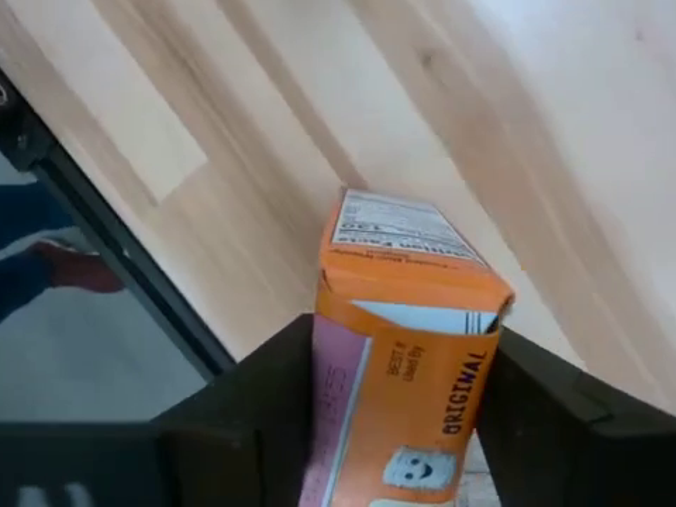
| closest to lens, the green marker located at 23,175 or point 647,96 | Not visible. |
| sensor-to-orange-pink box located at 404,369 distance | 79 mm. |
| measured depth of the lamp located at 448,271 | No lamp visible. |
